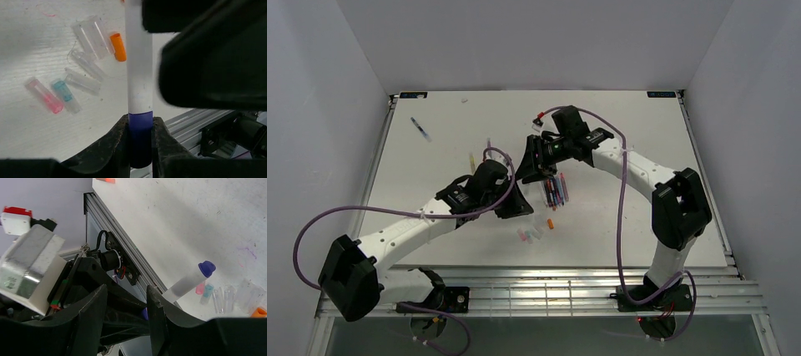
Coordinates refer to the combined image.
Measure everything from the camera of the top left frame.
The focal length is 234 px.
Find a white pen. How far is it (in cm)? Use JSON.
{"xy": [139, 40], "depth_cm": 10.8}
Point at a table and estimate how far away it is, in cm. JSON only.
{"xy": [7, 22], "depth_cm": 19.2}
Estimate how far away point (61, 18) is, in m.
0.218
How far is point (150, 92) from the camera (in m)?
0.118
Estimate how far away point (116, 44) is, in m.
0.255
